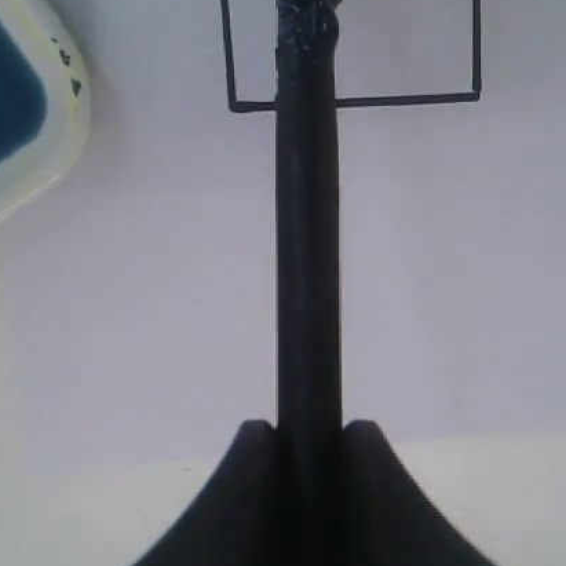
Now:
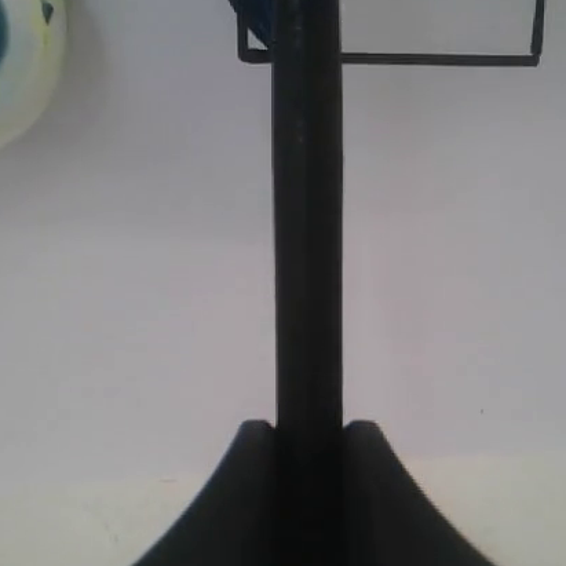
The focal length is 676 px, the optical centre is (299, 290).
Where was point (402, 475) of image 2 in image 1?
on the gripper
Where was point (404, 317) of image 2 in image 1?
[382, 318]
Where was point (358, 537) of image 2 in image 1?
on the gripper
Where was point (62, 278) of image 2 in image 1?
[95, 297]
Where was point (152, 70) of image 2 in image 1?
[160, 125]
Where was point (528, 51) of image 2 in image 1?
[470, 89]
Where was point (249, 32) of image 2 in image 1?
[238, 88]
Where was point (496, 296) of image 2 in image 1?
[462, 297]
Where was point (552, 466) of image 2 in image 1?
[527, 447]
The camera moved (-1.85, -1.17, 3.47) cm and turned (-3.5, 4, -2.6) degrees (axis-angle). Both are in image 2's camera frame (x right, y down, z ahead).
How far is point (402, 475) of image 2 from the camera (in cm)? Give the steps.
Same point in image 1: it moves with the camera, so can't triangulate
Depth by eye ≈ 9.6 cm
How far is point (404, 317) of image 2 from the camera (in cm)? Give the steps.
Same point in image 1: (382, 318)
Lens distortion: small
Corrected for the turn = (382, 318) rotated by (3.5, -4, 2.6) degrees = (334, 279)
Parallax in x = 334 - 404 = -70 px
Pixels from centre = 334 - 299 = 35 px
Depth = (focal length · move right - pixels from centre · move ahead) / parallax = (676 · (-1.85) - 35 · 3.47) / (-70) = (-1250.6 - 121.45) / (-70) = -1372.05 / (-70) = 19.6 cm
